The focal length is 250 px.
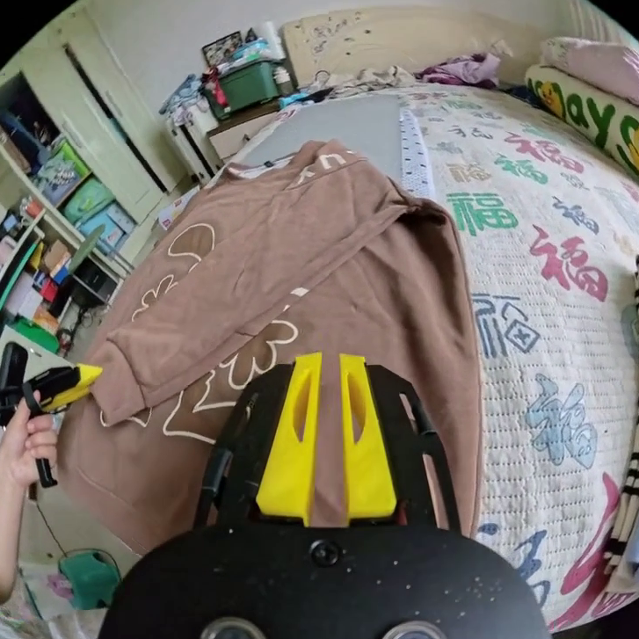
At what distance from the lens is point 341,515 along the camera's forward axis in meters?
0.130

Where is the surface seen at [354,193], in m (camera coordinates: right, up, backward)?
(0.047, 0.176, -0.325)

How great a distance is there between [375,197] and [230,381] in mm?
278

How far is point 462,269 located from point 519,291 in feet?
0.223

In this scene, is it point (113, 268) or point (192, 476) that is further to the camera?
point (113, 268)

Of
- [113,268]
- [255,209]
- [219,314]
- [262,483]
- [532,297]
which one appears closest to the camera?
[262,483]

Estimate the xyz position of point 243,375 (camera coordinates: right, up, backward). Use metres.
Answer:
(-0.070, -0.050, -0.217)

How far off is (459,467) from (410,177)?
0.399m

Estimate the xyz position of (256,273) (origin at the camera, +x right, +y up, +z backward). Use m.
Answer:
(-0.074, 0.055, -0.288)

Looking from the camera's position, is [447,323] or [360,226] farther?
[360,226]

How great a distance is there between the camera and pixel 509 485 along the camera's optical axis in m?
0.123

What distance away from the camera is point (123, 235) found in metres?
1.698

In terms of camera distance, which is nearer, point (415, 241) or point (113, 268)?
point (415, 241)

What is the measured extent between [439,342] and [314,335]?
0.107m

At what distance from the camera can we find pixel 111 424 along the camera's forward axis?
214 mm

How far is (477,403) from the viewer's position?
15.3cm

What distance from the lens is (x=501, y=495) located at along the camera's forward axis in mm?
122

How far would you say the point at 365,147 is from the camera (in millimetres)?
461

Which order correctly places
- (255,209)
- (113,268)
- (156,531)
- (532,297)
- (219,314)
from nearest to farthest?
(156,531) < (532,297) < (219,314) < (255,209) < (113,268)

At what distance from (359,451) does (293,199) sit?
0.376 metres

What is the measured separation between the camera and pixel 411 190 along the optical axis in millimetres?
330

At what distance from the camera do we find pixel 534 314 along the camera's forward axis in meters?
0.185

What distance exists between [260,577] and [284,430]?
46mm
